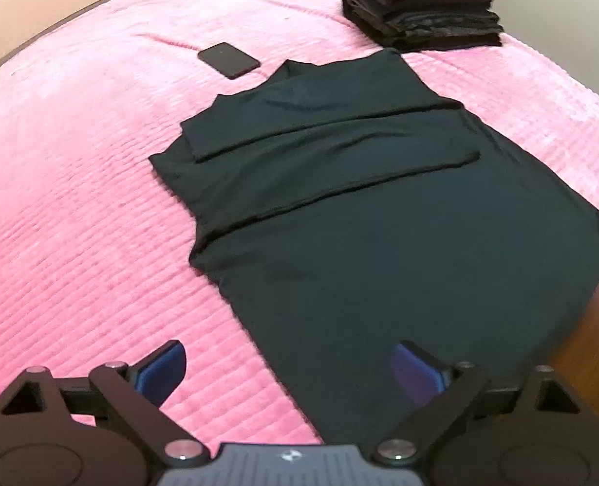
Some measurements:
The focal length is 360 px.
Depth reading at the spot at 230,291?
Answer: 15.7 inches
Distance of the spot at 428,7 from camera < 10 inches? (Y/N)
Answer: N
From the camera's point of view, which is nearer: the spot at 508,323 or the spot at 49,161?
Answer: the spot at 508,323
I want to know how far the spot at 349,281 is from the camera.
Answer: 15.9 inches
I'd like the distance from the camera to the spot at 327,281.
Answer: 15.9 inches
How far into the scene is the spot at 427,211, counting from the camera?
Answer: 17.4 inches
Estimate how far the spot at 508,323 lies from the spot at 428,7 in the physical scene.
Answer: 26.6 inches
